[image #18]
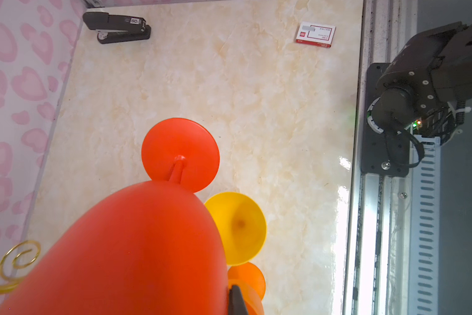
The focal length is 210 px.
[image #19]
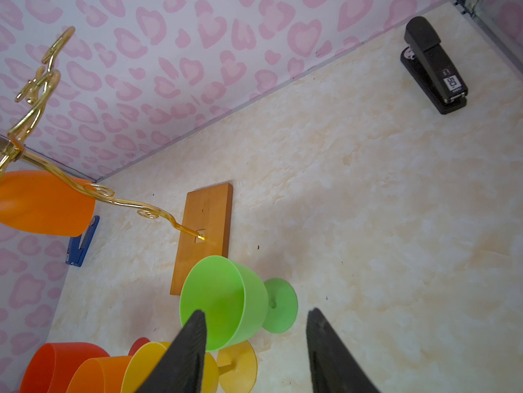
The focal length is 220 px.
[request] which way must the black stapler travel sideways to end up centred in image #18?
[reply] Right
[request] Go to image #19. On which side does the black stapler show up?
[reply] Right
